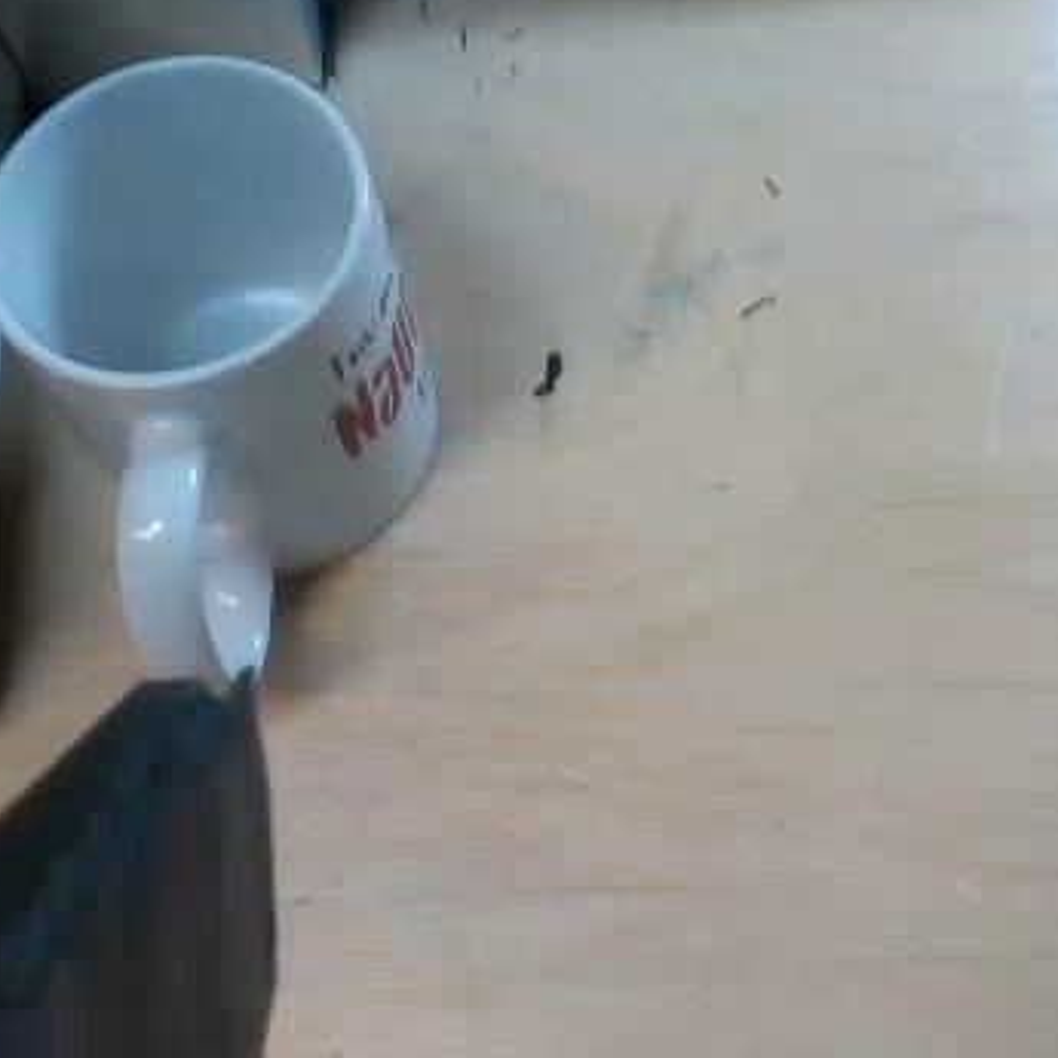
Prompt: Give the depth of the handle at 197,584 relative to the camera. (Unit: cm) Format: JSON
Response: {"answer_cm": 36.7}

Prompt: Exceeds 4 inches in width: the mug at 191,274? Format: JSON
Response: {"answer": false}

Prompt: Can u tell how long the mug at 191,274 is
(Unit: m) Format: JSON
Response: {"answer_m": 0.121}

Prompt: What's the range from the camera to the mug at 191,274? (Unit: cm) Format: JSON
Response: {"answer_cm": 45.4}

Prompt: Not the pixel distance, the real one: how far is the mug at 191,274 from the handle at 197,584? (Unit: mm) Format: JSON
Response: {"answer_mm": 110}

